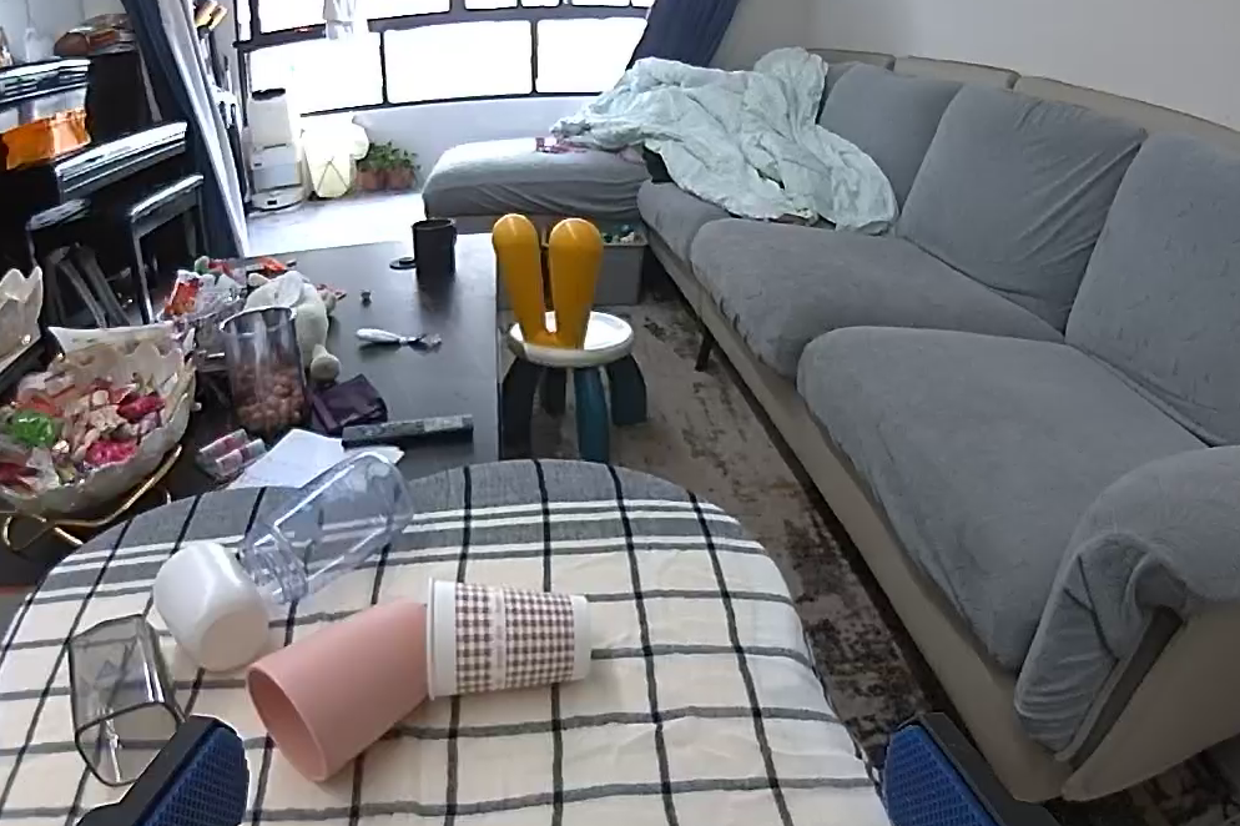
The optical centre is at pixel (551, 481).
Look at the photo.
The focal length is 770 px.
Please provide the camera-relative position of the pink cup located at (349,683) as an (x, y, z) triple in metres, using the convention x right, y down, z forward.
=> (-0.111, 0.094, 0.380)
